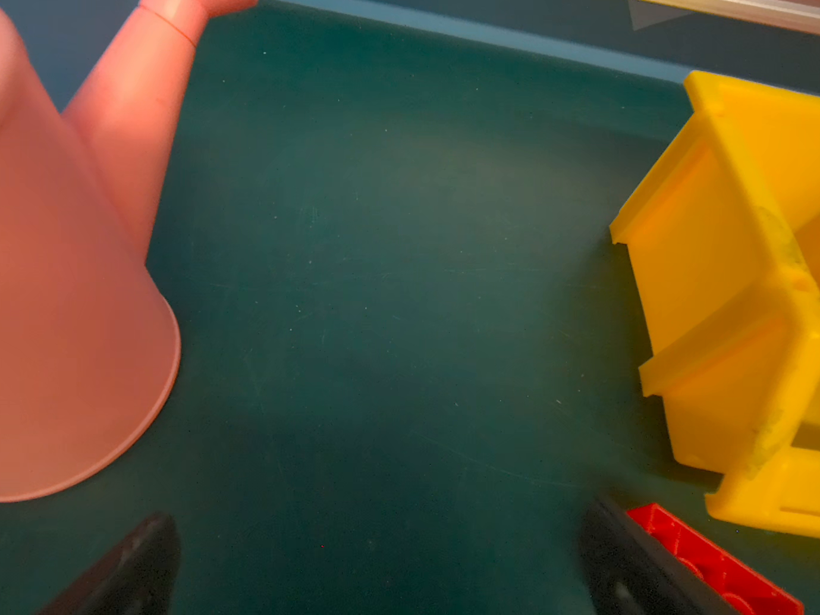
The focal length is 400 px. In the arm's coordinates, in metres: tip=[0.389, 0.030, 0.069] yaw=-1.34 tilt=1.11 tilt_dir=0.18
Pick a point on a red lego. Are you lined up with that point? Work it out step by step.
Red lego: pixel (705, 555)
Going straight down, the gripper lands at: (358, 530)
Offset right in the image ≈ 0.113 m
Offset up in the image ≈ -0.008 m
Image right, in the arm's axes = (cos(yaw), sin(yaw)) = (cos(-1.34), sin(-1.34)) = (0.229, -0.973)
Image up, in the arm's axes = (-sin(yaw), cos(yaw)) = (0.973, 0.229)
Move = offset right · image right + offset up · image up = 0.113 · (0.229, -0.973) + (-0.008) · (0.973, 0.229) = (0.018, -0.112) m
Target = tip + move = (0.389, 0.030) + (0.018, -0.112) = (0.407, -0.082) m
Distance to move = √(0.018² + (-0.112)²) = 0.113 m
Lined up (within 0.02 m)? 0.113 ≥ 0.02, so no
